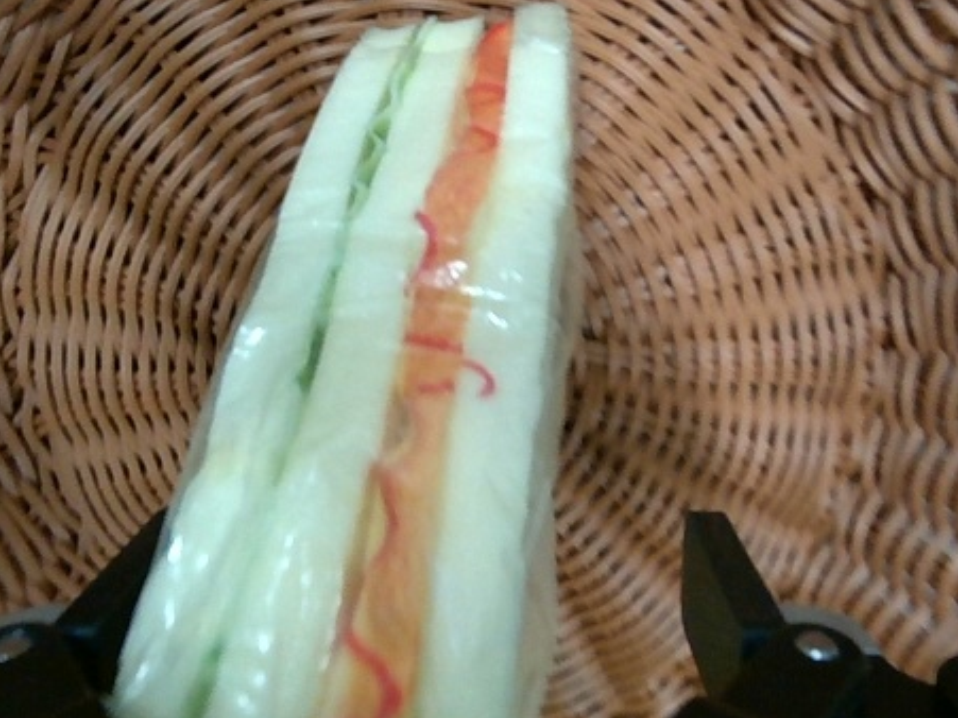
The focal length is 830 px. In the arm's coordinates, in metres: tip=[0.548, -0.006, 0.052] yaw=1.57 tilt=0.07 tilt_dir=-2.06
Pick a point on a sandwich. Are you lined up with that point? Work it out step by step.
Sandwich: at (430, 355)
Going straight down, the gripper lands at: (472, 446)
Offset right in the image ≈ 0.002 m
Offset up in the image ≈ 0.043 m
Image right, in the arm's axes = (cos(yaw), sin(yaw)) = (cos(1.57), sin(1.57)) = (0.001, 1.000)
Image up, in the arm's axes = (-sin(yaw), cos(yaw)) = (-1.000, 0.001)
Move = offset right × image right + offset up × image up = 0.002 × (0.001, 1.000) + 0.043 × (-1.000, 0.001) = (-0.043, 0.002) m
Goal = tip + move = (0.548, -0.006) + (-0.043, 0.002) = (0.505, -0.004) m
Length of the move = √((-0.043)² + 0.002²) = 0.043 m
Lined up (within 0.02 m)? 0.043 ≥ 0.02, so no
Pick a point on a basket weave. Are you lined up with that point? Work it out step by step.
Basket weave: at (844, 162)
Going straight down, the gripper lands at: (472, 446)
Offset right in the image ≈ 0.088 m
Offset up in the image ≈ 0.069 m
Image right, in the arm's axes = (cos(yaw), sin(yaw)) = (cos(1.57), sin(1.57)) = (0.001, 1.000)
Image up, in the arm's axes = (-sin(yaw), cos(yaw)) = (-1.000, 0.001)
Move = offset right × image right + offset up × image up = 0.088 × (0.001, 1.000) + 0.069 × (-1.000, 0.001) = (-0.069, 0.088) m
Goal = tip + move = (0.548, -0.006) + (-0.069, 0.088) = (0.479, 0.082) m
Length of the move = √((-0.069)² + 0.088²) = 0.112 m
Lined up (within 0.02 m)? 0.112 ≥ 0.02, so no
